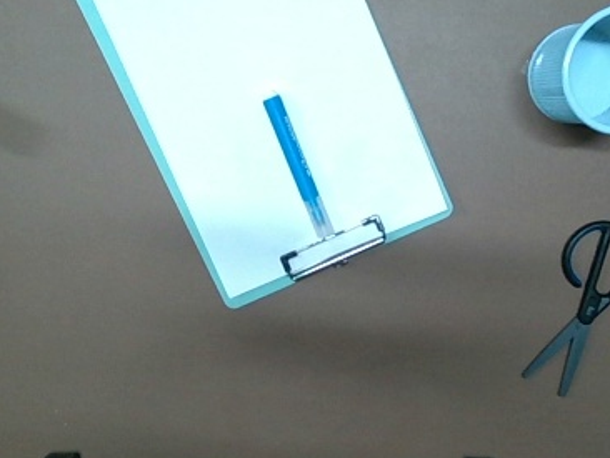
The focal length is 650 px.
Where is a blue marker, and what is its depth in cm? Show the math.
Position in the image: (280, 124)
Endpoints: (270, 97), (327, 237)
Apparent size = sqrt((327 - 270)**2 + (237 - 97)**2) = 151 px
Physical size ~ 13.1 cm
Distance from the camera = focal length * physical size / apparent size = 650 * 13.1 / 151 = 56.4 cm
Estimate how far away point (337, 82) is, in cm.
54.8
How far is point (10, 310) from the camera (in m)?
0.600
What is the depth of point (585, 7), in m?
0.529
